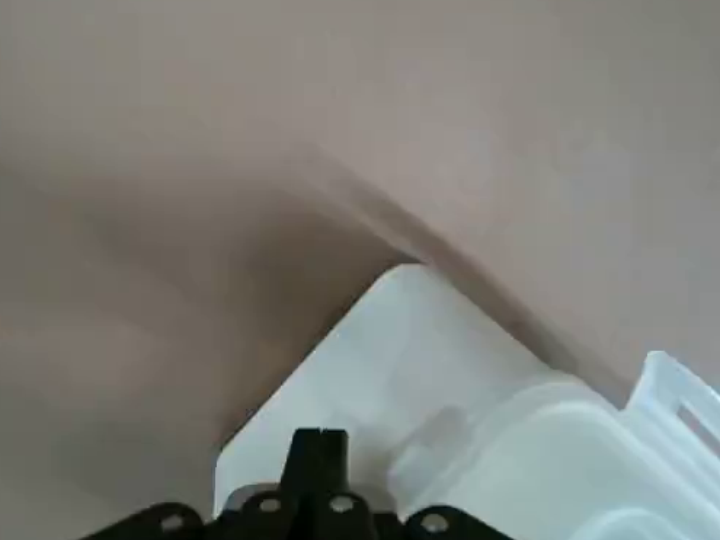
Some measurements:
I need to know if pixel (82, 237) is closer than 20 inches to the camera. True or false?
true
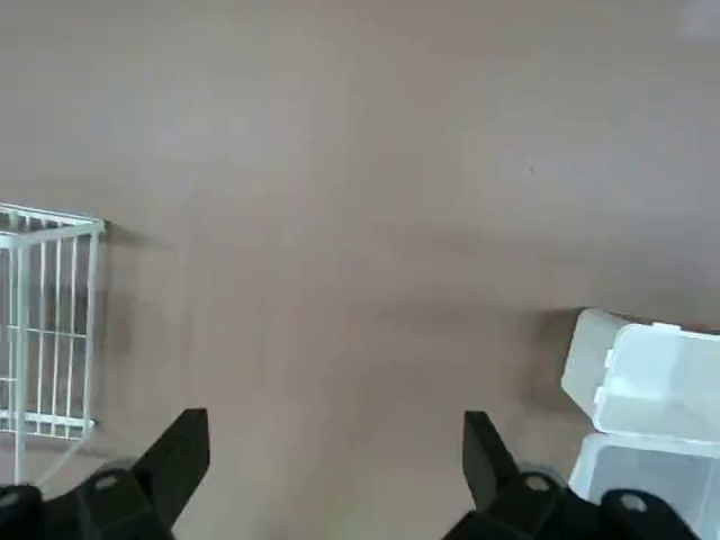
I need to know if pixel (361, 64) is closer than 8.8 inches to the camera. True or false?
false
